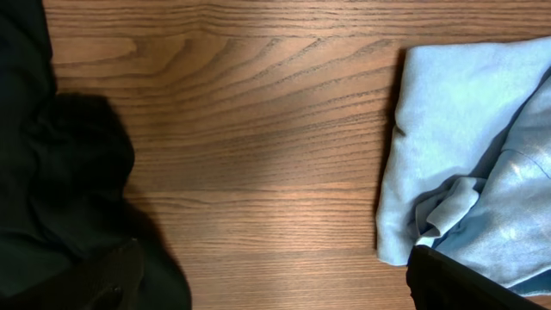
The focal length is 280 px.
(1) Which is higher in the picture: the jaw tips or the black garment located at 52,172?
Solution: The black garment located at 52,172 is higher in the picture.
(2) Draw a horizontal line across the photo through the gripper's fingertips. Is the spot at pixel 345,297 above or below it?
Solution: In the photo, the spot at pixel 345,297 is below the gripper's fingertips.
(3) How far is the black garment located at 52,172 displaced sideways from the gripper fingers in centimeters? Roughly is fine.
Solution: About 16 cm left, I think.
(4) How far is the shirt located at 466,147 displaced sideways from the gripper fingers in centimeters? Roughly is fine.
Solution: About 15 cm right, I think.
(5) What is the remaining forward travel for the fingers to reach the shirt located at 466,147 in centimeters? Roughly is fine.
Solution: About 13 cm along the axis.
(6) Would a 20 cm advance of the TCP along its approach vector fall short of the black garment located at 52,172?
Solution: Nope
